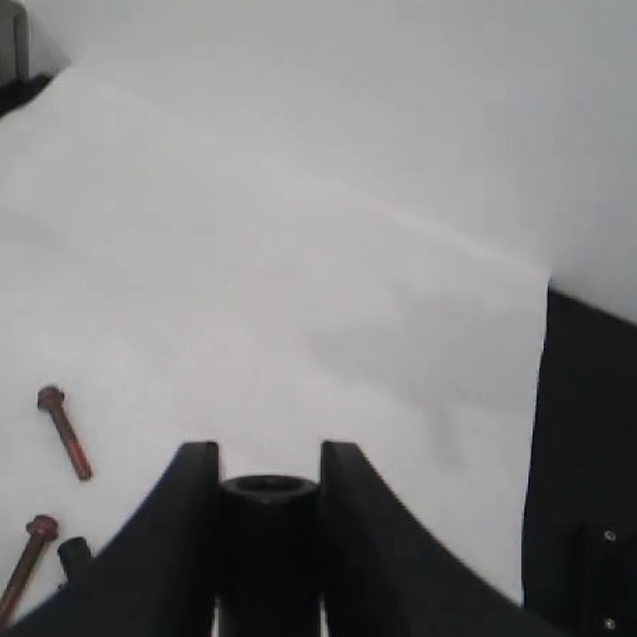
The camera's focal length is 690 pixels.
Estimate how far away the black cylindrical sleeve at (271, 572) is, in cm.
11.2
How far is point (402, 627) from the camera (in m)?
0.066
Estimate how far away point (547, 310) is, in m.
0.702
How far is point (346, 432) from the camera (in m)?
0.537
